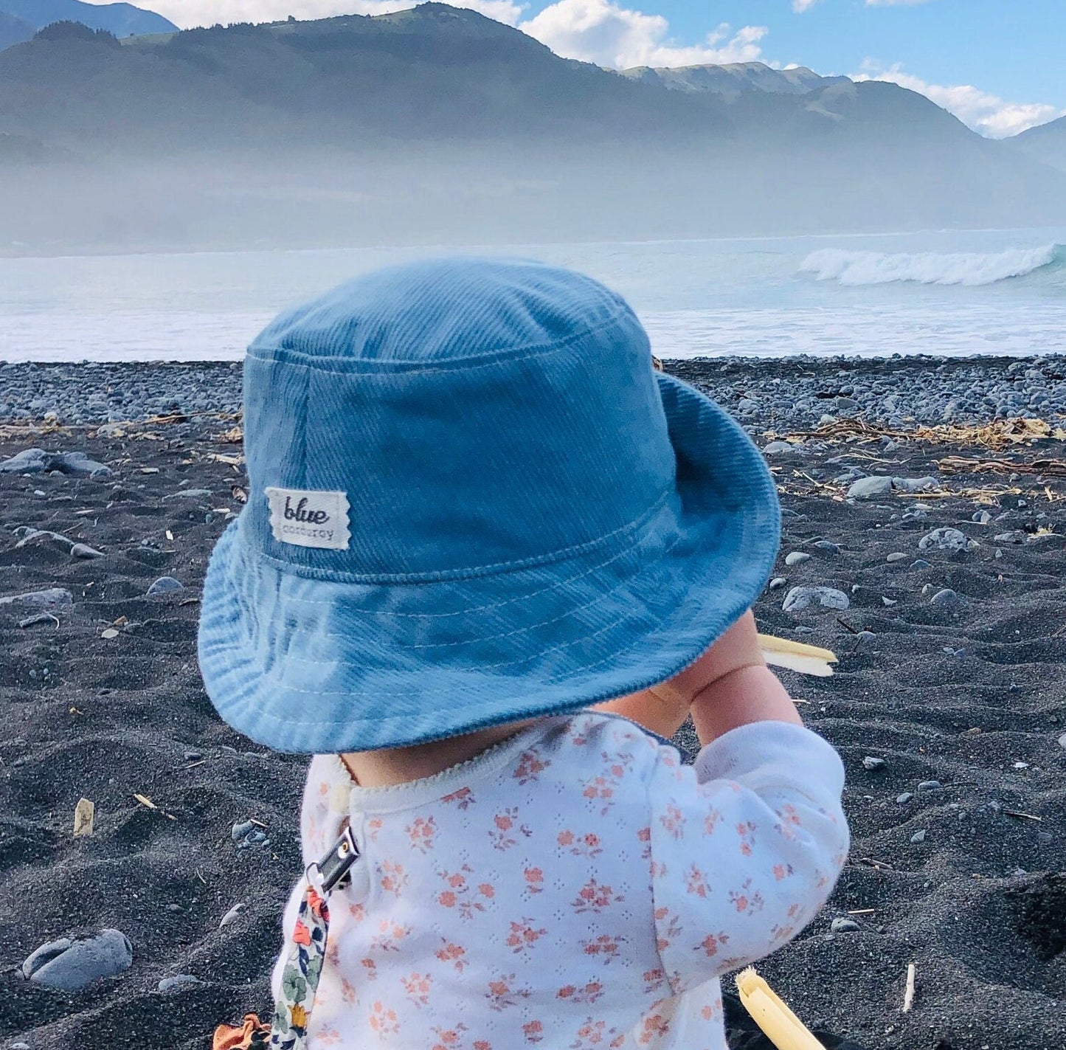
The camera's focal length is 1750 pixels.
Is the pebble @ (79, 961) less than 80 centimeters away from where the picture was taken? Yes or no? no
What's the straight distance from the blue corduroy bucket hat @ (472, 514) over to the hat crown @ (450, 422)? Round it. 4 centimeters
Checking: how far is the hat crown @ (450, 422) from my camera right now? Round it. 73 centimeters
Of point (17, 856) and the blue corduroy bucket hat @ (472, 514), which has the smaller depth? the blue corduroy bucket hat @ (472, 514)
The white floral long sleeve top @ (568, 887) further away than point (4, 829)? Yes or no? no
